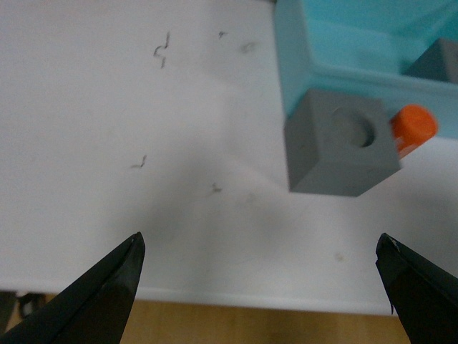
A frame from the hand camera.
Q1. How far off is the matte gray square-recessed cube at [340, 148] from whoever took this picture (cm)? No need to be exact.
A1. 28

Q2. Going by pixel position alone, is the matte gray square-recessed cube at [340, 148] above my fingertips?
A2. yes

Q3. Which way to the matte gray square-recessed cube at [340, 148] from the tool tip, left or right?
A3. right

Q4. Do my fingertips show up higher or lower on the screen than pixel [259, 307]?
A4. higher

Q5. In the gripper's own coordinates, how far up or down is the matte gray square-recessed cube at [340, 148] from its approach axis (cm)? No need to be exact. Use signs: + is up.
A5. -5

